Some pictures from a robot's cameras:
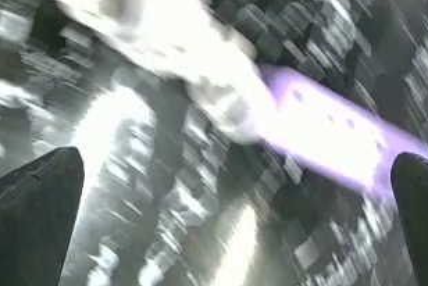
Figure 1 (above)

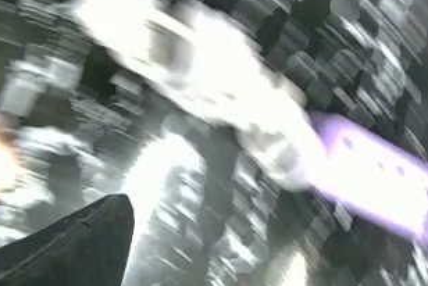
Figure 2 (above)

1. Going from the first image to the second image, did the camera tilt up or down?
Up
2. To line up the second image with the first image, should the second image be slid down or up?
Up
